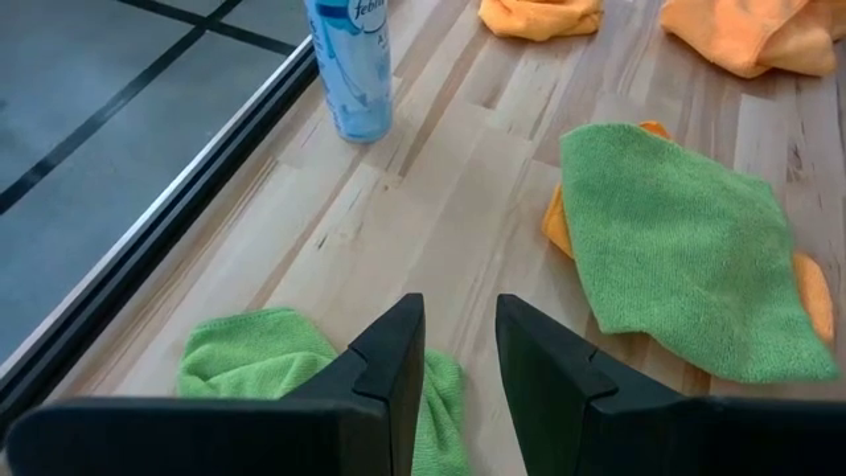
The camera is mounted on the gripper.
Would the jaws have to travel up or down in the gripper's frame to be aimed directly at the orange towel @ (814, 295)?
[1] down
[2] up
1
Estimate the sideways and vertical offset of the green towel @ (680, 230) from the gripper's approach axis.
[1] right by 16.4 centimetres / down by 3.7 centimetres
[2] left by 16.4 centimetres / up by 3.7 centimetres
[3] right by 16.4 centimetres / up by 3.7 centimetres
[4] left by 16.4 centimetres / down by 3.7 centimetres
1
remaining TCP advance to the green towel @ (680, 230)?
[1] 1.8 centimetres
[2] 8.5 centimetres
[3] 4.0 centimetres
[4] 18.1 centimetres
4
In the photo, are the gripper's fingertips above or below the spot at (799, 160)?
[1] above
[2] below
2
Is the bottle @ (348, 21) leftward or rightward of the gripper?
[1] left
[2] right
1
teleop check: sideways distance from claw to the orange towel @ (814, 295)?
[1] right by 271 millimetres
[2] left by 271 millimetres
1
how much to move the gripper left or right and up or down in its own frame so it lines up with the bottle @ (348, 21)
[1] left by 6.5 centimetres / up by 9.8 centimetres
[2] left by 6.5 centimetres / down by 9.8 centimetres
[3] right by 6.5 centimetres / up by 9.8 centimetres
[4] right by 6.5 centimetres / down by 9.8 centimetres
1
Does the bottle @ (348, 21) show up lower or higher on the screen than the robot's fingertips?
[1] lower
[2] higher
2
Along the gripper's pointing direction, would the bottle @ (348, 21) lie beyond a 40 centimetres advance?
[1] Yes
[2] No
2
